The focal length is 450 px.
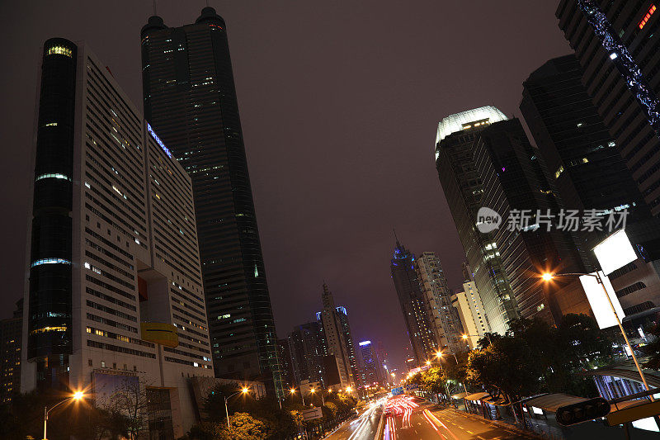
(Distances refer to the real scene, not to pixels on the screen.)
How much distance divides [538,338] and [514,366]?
2512 centimetres

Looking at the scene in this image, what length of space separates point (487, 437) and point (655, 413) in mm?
33849

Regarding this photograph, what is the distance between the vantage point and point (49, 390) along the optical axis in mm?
78875

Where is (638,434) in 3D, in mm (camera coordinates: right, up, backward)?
(20182, -14011, -29094)

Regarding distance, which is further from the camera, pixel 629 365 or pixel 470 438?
pixel 629 365

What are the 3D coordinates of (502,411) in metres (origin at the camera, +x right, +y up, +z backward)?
(24.15, -26.87, -62.53)

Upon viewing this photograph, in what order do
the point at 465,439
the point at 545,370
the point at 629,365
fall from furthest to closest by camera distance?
1. the point at 545,370
2. the point at 629,365
3. the point at 465,439

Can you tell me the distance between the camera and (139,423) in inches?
3061

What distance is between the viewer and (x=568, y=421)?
52.8ft

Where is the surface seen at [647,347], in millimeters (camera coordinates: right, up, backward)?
(24682, -9950, -34656)

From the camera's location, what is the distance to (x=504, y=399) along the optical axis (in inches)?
2140

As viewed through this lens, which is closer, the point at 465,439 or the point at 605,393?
the point at 465,439

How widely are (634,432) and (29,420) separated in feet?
229

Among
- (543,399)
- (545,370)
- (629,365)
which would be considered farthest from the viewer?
(545,370)

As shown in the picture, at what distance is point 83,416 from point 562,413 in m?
81.5

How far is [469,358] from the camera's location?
2203 inches

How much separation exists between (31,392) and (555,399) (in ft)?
269

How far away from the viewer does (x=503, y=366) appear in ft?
163

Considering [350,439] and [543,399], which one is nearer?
[543,399]

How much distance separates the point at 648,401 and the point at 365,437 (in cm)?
5610

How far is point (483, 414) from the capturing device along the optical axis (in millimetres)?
64375

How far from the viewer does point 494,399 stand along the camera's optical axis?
5597cm

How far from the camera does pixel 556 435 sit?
3394cm
